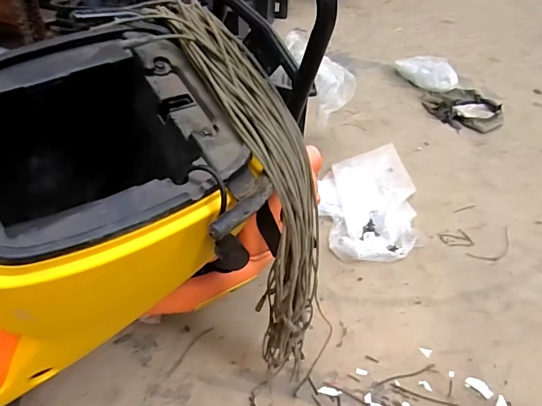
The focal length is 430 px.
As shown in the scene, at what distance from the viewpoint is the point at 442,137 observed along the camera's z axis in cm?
156.9

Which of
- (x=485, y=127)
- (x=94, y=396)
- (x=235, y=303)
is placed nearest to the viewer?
(x=94, y=396)

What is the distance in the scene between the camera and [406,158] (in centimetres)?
146.3

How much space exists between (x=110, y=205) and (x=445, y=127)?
1493 millimetres

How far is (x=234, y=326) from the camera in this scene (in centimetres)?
92.8

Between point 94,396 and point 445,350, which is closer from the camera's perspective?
point 94,396

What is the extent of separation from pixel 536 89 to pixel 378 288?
55.91 inches

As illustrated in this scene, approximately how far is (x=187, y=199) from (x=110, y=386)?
565 mm

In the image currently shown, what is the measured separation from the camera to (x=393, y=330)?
3.134 feet

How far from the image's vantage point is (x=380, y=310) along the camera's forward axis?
98.8 centimetres

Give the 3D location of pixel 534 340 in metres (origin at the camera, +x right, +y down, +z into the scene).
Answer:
(0.569, 0.298, 0.937)

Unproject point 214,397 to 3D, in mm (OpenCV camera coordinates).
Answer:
(-107, 369, 808)

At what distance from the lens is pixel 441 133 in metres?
1.596

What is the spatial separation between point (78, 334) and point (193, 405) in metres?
0.316

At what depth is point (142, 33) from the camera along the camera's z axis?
514mm

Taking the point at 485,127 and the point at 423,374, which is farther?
the point at 485,127

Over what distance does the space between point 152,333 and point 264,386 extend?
266mm

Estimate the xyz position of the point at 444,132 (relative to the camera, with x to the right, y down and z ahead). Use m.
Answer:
(0.639, -0.260, 1.599)

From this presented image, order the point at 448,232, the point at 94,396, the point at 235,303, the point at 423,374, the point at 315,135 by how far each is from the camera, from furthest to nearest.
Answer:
the point at 315,135
the point at 448,232
the point at 235,303
the point at 423,374
the point at 94,396

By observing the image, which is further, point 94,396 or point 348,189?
point 348,189

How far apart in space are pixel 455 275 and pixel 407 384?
343 millimetres

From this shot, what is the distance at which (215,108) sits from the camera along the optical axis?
19.00 inches

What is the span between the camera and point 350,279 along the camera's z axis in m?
1.040
